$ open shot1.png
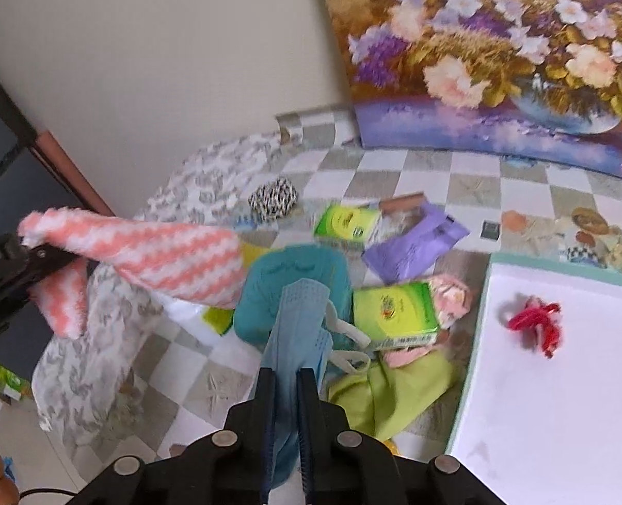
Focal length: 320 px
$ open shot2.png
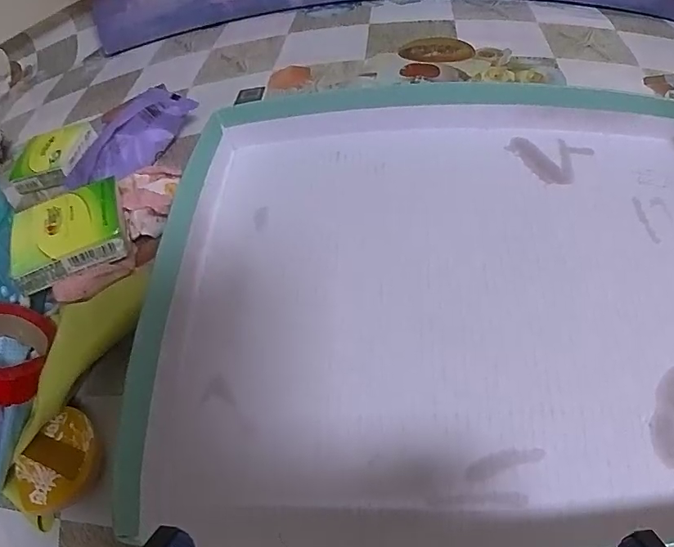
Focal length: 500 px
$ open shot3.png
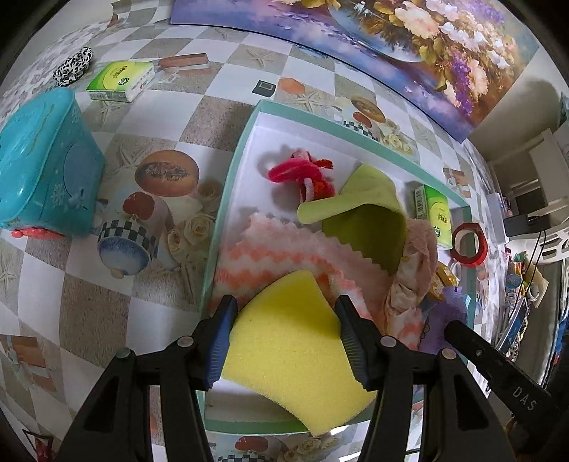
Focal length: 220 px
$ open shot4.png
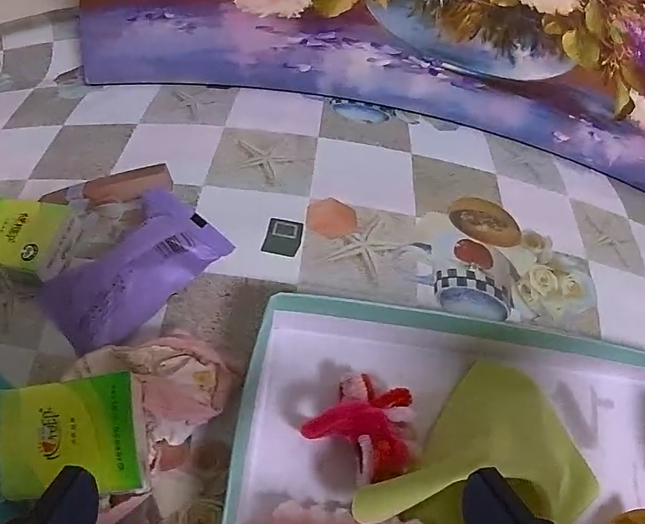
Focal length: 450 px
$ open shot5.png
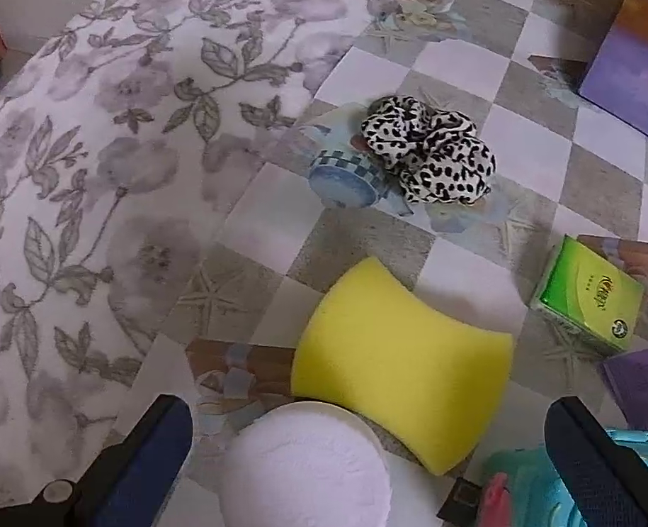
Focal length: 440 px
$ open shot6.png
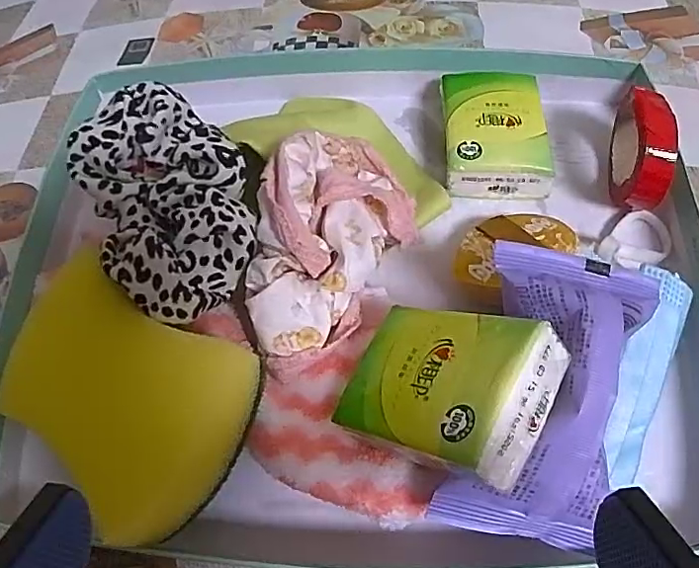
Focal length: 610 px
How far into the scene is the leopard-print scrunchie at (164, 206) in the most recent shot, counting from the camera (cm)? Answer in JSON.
{"answer_cm": 21.0}
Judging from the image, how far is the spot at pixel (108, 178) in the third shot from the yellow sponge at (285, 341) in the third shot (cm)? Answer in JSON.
{"answer_cm": 17.4}
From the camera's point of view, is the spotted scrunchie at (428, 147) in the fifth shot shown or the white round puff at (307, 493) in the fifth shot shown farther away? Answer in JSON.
{"answer": "spotted scrunchie"}
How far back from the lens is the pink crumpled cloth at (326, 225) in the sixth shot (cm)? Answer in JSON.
{"answer_cm": 21.3}
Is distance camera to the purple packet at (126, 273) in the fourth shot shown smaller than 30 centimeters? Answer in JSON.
{"answer": true}
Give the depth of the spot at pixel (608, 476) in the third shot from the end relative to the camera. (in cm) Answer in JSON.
{"answer_cm": 19.8}
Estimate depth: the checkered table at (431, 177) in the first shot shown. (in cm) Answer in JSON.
{"answer_cm": 38.2}
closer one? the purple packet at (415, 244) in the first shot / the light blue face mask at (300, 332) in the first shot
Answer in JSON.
{"answer": "light blue face mask"}
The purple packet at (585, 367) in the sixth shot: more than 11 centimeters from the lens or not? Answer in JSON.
{"answer": true}
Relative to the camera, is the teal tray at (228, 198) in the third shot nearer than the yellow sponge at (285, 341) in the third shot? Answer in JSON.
{"answer": false}
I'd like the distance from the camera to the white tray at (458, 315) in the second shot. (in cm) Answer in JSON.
{"answer_cm": 20.9}
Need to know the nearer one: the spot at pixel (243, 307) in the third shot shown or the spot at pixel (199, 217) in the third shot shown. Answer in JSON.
{"answer": "spot at pixel (243, 307) in the third shot shown"}
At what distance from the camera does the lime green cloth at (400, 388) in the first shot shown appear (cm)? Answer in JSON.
{"answer_cm": 20.7}
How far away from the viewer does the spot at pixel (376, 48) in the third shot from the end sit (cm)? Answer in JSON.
{"answer_cm": 31.8}
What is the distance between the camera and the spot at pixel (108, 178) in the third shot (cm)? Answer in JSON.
{"answer_cm": 12.6}
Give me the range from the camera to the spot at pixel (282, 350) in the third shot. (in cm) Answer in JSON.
{"answer_cm": 10.2}
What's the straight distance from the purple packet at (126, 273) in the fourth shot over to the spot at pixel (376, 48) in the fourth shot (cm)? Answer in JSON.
{"answer_cm": 24.7}
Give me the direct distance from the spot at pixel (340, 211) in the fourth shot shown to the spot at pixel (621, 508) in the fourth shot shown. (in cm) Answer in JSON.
{"answer_cm": 24.8}
